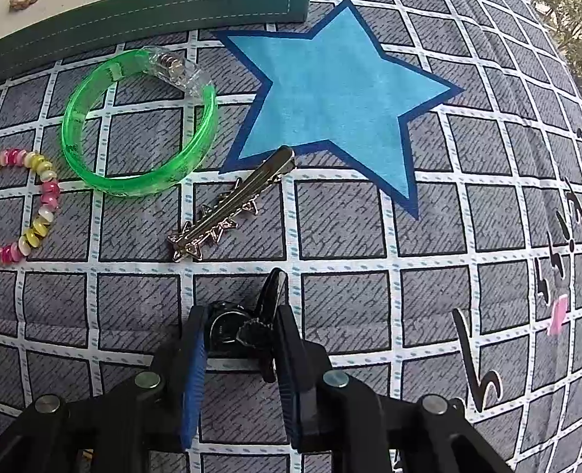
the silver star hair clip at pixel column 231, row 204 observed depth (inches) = 5
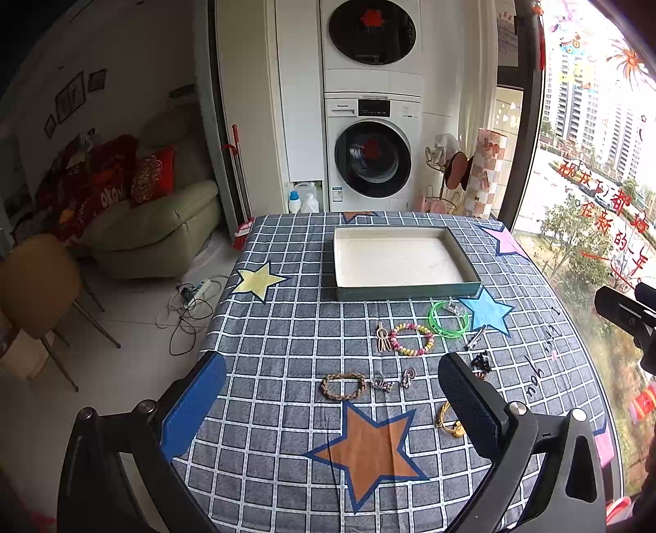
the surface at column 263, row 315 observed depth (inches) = 17
